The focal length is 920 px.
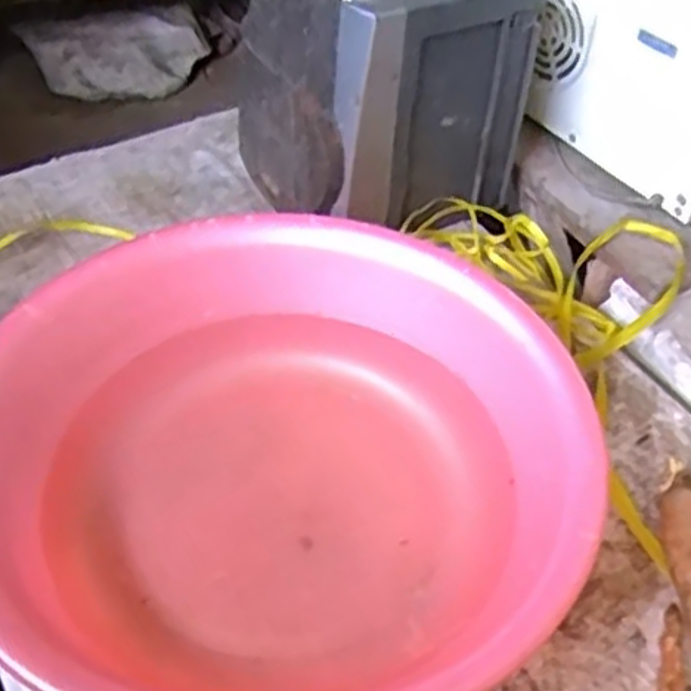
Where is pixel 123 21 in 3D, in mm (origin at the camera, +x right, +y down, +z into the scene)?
(-505, -738, 2149)

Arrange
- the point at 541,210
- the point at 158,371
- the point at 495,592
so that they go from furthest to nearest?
the point at 541,210, the point at 158,371, the point at 495,592

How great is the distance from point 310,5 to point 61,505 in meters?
0.438

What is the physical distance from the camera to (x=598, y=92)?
911 millimetres

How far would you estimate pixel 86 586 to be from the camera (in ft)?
1.975

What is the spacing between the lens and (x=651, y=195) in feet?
2.905

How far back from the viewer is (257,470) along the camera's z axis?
69.1 centimetres

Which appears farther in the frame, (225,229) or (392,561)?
(225,229)

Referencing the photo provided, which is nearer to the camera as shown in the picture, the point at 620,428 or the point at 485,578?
the point at 485,578

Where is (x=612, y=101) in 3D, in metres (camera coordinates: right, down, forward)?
(0.262, -0.239, 0.904)

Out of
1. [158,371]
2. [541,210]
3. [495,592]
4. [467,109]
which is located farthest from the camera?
[541,210]

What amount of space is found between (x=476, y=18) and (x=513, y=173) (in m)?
0.211

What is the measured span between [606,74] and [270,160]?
33.7cm

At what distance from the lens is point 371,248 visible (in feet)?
2.434

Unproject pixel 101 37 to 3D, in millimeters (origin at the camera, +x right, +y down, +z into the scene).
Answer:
(-576, -725, 2226)

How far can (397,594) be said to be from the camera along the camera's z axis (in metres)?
0.616

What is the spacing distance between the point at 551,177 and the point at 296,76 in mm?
299

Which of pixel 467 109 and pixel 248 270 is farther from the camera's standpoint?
pixel 467 109

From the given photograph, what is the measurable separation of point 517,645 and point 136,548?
0.888 feet

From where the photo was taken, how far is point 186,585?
24.28 inches

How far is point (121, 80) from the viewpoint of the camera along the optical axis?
81.62 inches

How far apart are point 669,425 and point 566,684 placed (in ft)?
0.826

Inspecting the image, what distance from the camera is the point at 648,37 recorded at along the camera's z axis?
80.7 centimetres
